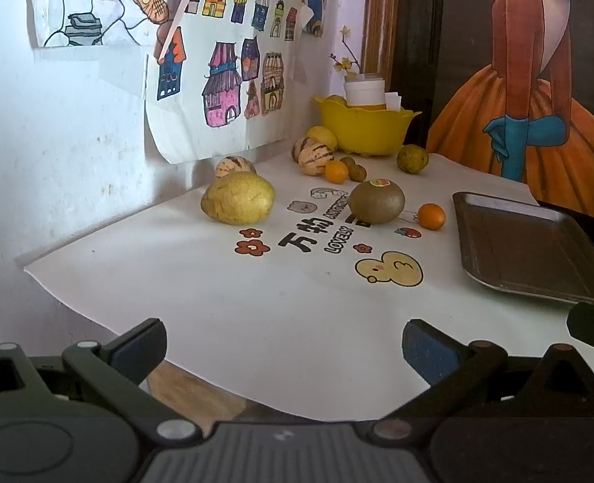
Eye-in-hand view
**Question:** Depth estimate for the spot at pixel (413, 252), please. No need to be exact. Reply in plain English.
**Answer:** The spot at pixel (413, 252) sits 36 cm from the camera.

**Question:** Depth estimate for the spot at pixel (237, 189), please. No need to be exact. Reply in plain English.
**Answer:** The spot at pixel (237, 189) sits 34 cm from the camera.

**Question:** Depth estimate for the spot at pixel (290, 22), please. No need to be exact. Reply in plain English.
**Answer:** The spot at pixel (290, 22) sits 56 cm from the camera.

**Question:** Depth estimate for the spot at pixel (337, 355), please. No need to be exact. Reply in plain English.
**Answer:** The spot at pixel (337, 355) sits 22 cm from the camera.

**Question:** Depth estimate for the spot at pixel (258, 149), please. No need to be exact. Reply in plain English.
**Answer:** The spot at pixel (258, 149) sits 58 cm from the camera.

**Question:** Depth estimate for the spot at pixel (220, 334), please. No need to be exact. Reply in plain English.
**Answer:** The spot at pixel (220, 334) sits 22 cm from the camera.

